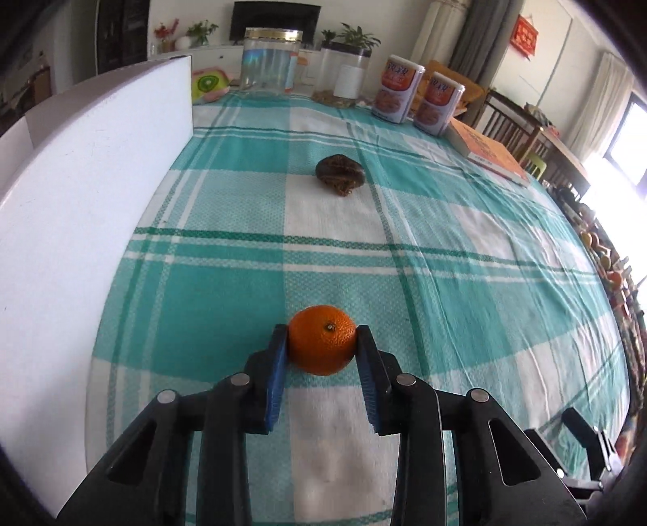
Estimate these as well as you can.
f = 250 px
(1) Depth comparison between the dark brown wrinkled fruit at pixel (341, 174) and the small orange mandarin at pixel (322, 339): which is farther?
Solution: The dark brown wrinkled fruit
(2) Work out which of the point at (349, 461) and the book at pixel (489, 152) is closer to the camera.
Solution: The point at (349, 461)
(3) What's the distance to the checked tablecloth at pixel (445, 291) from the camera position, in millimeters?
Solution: 172 millimetres
